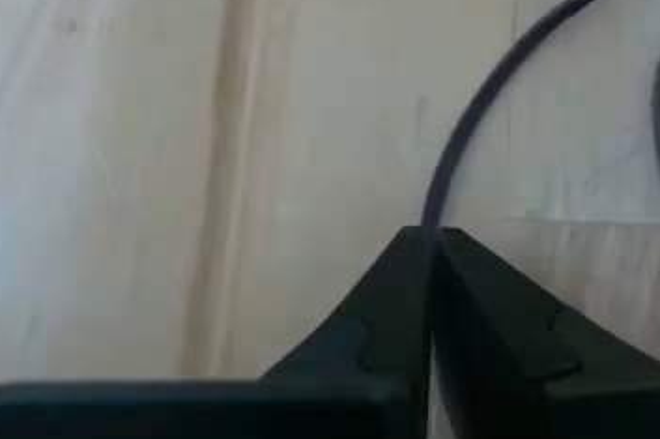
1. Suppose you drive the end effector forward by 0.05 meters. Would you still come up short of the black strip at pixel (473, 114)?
Nope
